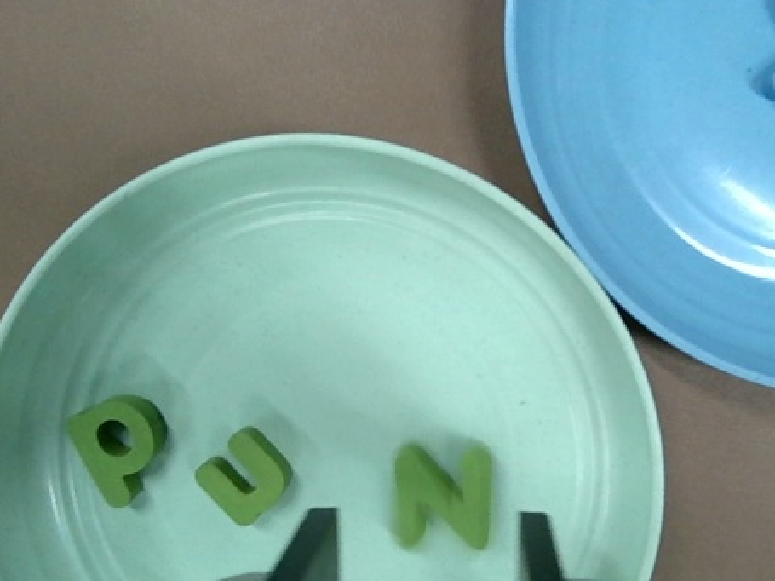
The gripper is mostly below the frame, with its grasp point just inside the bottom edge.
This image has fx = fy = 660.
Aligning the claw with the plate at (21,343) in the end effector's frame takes 117 mm to the left and 53 mm up.
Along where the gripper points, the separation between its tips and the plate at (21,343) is 26 mm.
